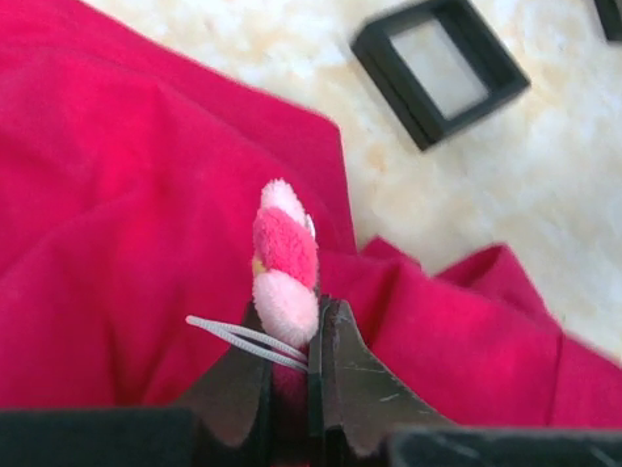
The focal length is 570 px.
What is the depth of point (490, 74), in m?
0.307
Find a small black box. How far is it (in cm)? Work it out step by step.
Location: (446, 9)
Endpoints: (401, 7), (477, 119)
Span in pixels = √((477 - 401)² + (119 - 7)²) = 135 px
True span ≈ 7.1 cm
Distance from the camera = focal length × true span / span in pixels = 570 × 7.1 / 135 = 30.0 cm
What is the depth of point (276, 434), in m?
0.100
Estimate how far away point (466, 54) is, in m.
0.312
